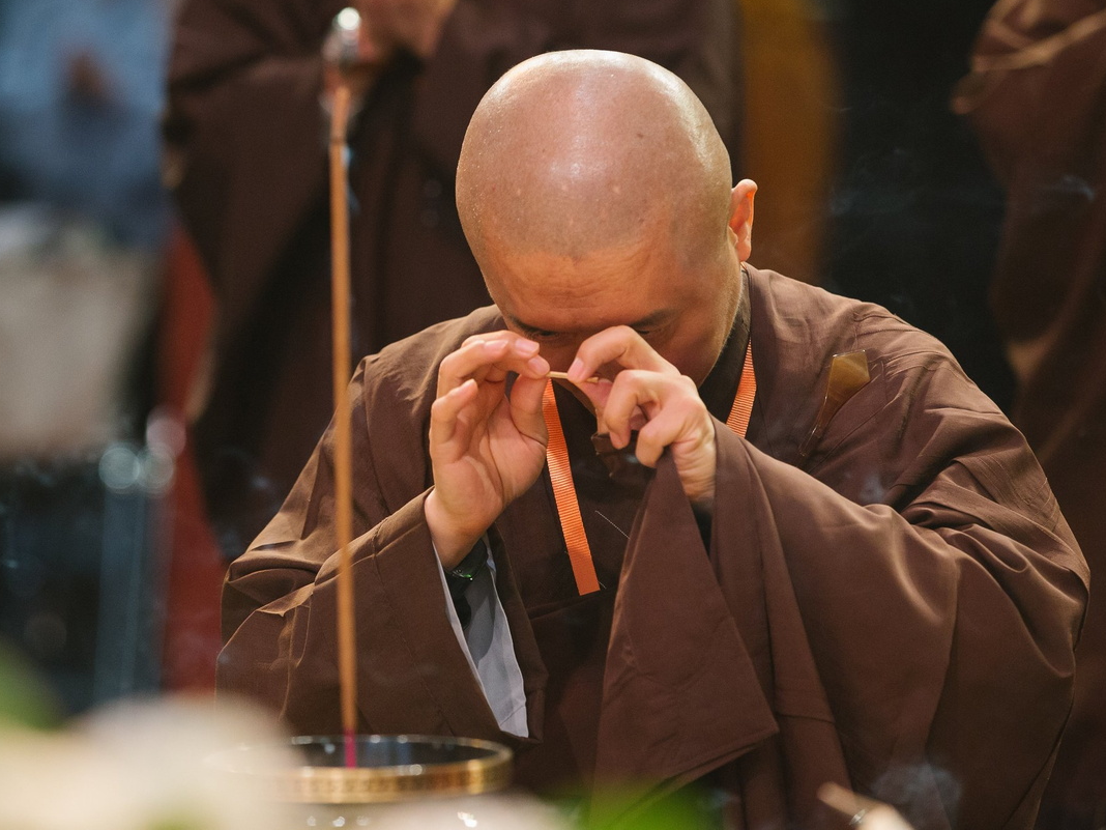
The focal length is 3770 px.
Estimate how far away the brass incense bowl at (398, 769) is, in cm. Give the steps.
Endpoints: (286, 773), (511, 773)
True span ≈ 14.9 cm
Span in pixels = 511 - 286 = 225 px
Distance from the camera = focal length * true span / span in pixels = 3770 * 14.9 / 225 = 249.7 cm
